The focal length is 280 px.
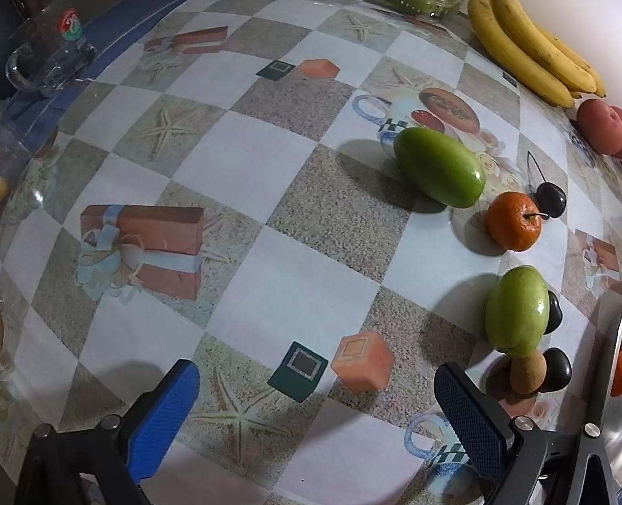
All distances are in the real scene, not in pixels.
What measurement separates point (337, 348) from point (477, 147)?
0.561 ft

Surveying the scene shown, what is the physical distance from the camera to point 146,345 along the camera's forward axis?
124 millimetres

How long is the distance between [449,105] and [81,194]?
0.914 feet

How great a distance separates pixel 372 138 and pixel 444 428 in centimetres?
17.6

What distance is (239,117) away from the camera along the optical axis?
16.6 centimetres

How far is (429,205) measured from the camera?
155mm

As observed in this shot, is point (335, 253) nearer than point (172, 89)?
Yes

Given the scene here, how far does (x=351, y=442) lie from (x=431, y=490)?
0.064 m

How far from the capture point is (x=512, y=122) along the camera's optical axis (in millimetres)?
185

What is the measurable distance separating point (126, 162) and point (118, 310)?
98 millimetres

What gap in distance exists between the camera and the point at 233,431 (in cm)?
11.4

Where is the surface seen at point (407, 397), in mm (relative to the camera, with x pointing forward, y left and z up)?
(123, -49, -73)

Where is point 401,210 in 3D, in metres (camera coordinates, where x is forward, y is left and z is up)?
(0.153, -0.051, 0.024)

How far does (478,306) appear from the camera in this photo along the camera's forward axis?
0.457ft

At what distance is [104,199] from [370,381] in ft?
0.630

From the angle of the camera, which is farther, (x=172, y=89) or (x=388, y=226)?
(x=172, y=89)

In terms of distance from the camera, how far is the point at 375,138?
0.166 metres

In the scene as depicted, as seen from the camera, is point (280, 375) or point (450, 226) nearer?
point (280, 375)

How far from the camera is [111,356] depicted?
0.394 feet

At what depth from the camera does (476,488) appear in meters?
0.106

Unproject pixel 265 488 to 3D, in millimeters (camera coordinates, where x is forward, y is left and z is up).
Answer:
(106, 24, -119)
